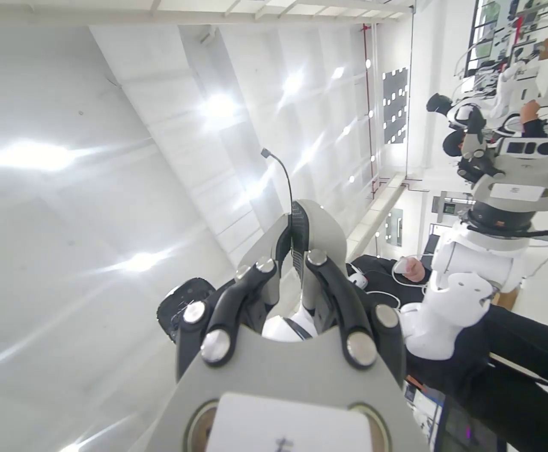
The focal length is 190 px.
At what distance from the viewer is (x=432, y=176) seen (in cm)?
620.8

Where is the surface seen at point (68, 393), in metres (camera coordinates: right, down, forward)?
(-3.566, 2.930, 3.008)

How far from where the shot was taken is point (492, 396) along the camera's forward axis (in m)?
0.547

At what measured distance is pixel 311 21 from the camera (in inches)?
187.64

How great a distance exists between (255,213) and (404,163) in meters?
5.545

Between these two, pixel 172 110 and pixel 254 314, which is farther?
pixel 172 110

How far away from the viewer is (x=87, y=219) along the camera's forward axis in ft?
9.873

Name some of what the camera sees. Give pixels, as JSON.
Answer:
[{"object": "zip tie", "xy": [286, 179]}]

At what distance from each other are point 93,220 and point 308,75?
5580mm

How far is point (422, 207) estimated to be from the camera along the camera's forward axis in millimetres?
6696

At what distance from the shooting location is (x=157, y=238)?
3714 mm

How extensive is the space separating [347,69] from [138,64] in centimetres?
536.6

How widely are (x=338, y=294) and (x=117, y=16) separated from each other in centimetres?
489.7

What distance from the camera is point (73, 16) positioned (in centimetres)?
255.0

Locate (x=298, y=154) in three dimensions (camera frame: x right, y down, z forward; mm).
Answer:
(229, -1593, 5330)

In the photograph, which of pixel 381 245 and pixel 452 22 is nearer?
pixel 452 22

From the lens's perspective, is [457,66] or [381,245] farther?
[381,245]

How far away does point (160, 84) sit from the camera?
3.479 m
